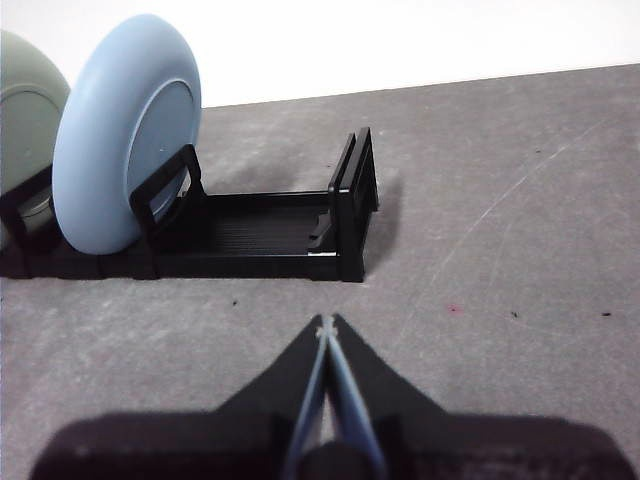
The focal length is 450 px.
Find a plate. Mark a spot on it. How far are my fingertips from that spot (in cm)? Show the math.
Where the fingertips would meet: at (327, 325), depth ~ 13.4 cm
Plate: at (132, 110), depth ~ 30.9 cm
Forward = object depth - fingertip depth = 30.9 - 13.4 = 17.5 cm
Right of the fingertips ~ -13.3 cm
Down from the fingertips ~ -11.3 cm
Distance = sqrt(forward**2 + right**2 + down**2) = sqrt(17.5**2 + (-13.3)**2 + (-11.3)**2) = 24.7 cm
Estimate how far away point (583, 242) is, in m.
0.337
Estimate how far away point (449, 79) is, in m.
0.733
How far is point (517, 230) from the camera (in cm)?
36.4
